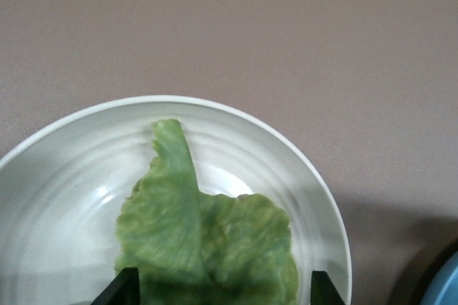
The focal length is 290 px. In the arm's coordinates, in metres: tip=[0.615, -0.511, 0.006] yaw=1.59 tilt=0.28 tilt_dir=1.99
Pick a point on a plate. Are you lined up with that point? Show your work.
Plate: at (68, 180)
Going straight down, the gripper lands at: (225, 284)
Error right in the picture: about -0.080 m
Error up in the picture: about 0.061 m
Picture right, in the arm's axes = (cos(yaw), sin(yaw)) = (cos(1.59), sin(1.59)) = (-0.019, 1.000)
Picture up, in the arm's axes = (-sin(yaw), cos(yaw)) = (-1.000, -0.019)
Move = error right * picture right + error up * picture up = -0.080 * (-0.019, 1.000) + 0.061 * (-1.000, -0.019) = (-0.059, -0.081) m
Goal = tip + move = (0.615, -0.511) + (-0.059, -0.081) = (0.556, -0.592) m
Length of the move = sqrt((-0.059)^2 + (-0.081)^2) = 0.100 m
Lined up (within 0.02 m)? 0.100 >= 0.02, so no
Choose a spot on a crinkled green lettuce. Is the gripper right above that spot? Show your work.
Crinkled green lettuce: at (212, 257)
Going straight down, the gripper lands at: (225, 284)
Error right in the picture: about -0.008 m
Error up in the picture: about 0.017 m
Picture right, in the arm's axes = (cos(yaw), sin(yaw)) = (cos(1.59), sin(1.59)) = (-0.019, 1.000)
Picture up, in the arm's axes = (-sin(yaw), cos(yaw)) = (-1.000, -0.019)
Move = error right * picture right + error up * picture up = -0.008 * (-0.019, 1.000) + 0.017 * (-1.000, -0.019) = (-0.017, -0.008) m
Goal = tip + move = (0.615, -0.511) + (-0.017, -0.008) = (0.598, -0.519) m
Length of the move = sqrt((-0.017)^2 + (-0.008)^2) = 0.019 m
Lined up (within 0.02 m)? 0.019 < 0.02, so yes
